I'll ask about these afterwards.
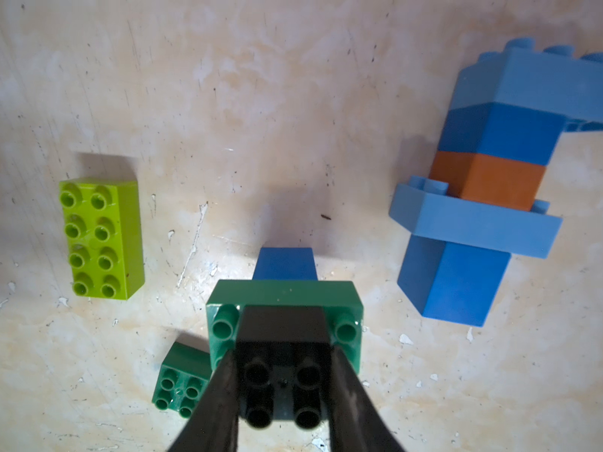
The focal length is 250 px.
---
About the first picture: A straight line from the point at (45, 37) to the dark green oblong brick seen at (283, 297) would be eighteen centimetres long.
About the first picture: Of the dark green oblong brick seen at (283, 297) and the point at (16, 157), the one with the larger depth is the point at (16, 157).
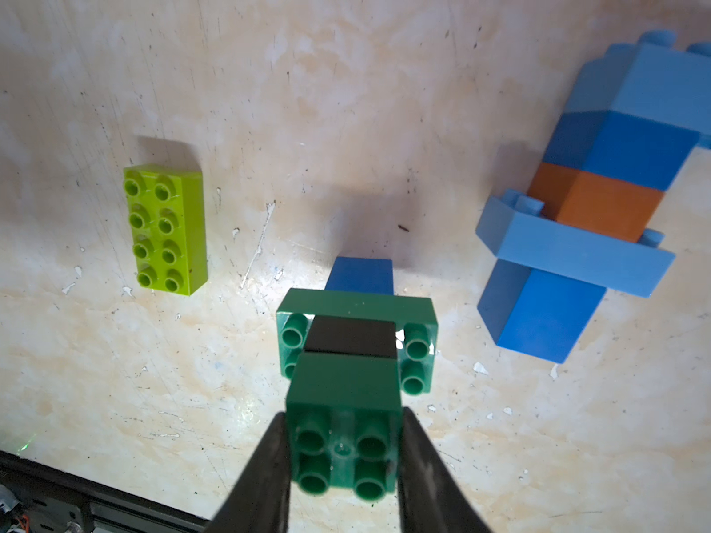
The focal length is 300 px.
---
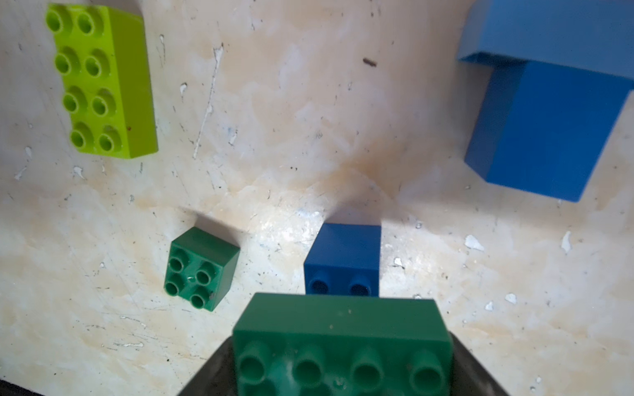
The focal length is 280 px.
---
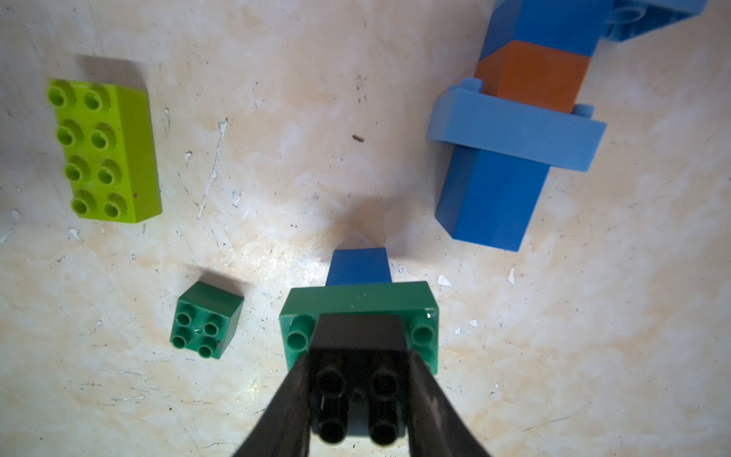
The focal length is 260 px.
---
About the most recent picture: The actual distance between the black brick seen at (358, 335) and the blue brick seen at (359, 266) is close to five centimetres.
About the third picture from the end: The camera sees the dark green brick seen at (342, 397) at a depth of eight centimetres.
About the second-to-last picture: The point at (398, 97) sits twelve centimetres from the camera.
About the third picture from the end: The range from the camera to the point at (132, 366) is twenty-two centimetres.
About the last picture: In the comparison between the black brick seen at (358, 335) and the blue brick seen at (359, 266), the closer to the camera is the black brick.
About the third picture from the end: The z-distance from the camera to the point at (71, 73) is fifteen centimetres.
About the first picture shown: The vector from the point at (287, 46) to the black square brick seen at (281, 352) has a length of thirteen centimetres.
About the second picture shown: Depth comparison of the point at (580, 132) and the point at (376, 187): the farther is the point at (376, 187).
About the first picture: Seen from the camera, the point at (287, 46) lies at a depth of thirteen centimetres.
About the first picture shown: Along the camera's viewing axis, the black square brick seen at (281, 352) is eight centimetres out.
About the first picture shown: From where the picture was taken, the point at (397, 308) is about seventeen centimetres away.
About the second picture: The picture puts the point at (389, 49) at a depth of thirteen centimetres.
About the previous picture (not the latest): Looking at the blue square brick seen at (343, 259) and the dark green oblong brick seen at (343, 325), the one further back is the blue square brick.
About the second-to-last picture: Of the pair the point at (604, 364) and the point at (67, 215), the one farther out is the point at (67, 215).
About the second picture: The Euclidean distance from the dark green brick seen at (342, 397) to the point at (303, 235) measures ten centimetres.
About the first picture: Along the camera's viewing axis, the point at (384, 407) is nineteen centimetres out.
